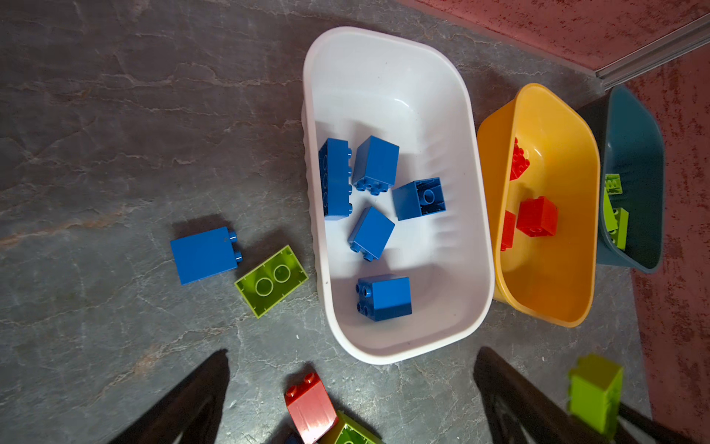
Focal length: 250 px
**Question:** Suppose the blue lego at pixel <205, 256> gets towed away from the blue brick at pixel <373, 228>. Which side of the blue lego at pixel <205, 256> is at the back, left or right?
A) left B) right
**Answer:** B)

**Question:** To approach the blue lego at pixel <205, 256> from the side away from the blue brick at pixel <373, 228>, do I come in from the left or right, in the camera view?
A) left B) right
**Answer:** A)

**Question:** Suppose the yellow-orange plastic tub at pixel <545, 269> gets bumped rightward in the photo. Does that move it toward the centre?
A) yes B) no
**Answer:** B)

